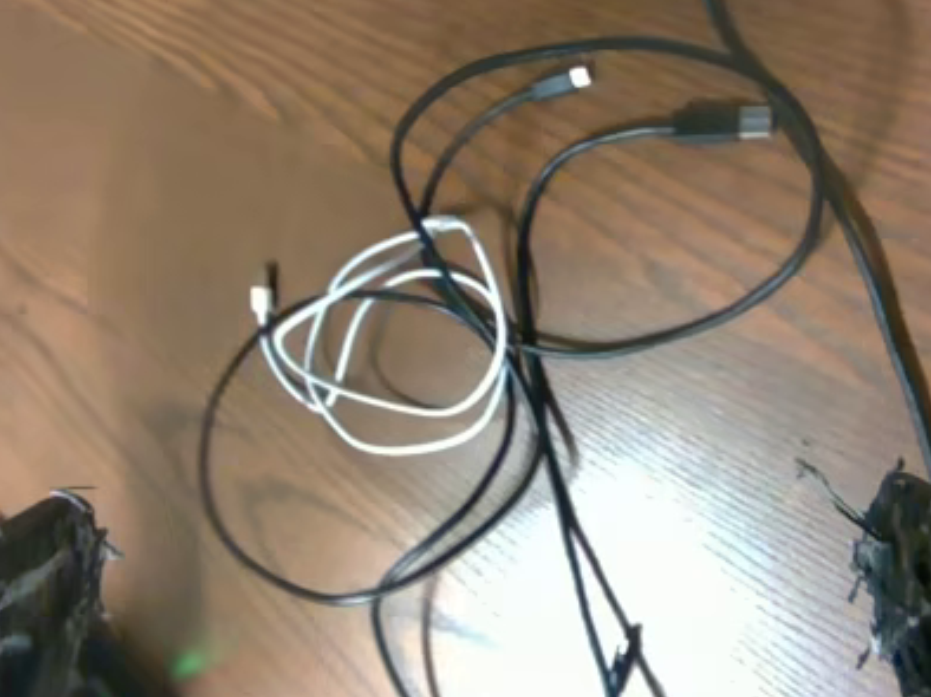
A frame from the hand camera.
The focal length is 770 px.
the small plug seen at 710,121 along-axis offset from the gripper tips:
25.4 centimetres
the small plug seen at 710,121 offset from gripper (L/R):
right: 10.5 centimetres
